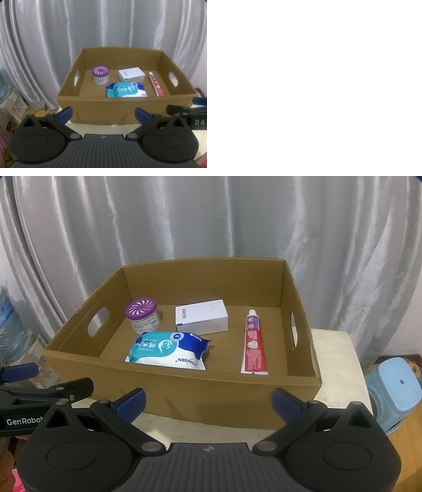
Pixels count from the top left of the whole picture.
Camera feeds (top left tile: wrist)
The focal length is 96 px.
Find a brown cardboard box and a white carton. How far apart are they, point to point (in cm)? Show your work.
Brown cardboard box: pixel (98, 108), depth ≈ 18.8 cm
White carton: pixel (131, 76), depth ≈ 33.5 cm
Offset across the image ≈ 13.4 cm
Depth offset = 33.5 - 18.8 = 14.7 cm
Total distance = sqrt(offset across the image^2 + depth offset^2) = sqrt(13.4^2 + 14.7^2) = 19.9 cm
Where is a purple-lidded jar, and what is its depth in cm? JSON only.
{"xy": [101, 76], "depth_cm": 32.4}
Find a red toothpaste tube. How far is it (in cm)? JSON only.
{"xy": [156, 85], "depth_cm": 31.6}
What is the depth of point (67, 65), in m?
0.490
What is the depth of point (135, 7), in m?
0.277
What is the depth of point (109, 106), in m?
0.182
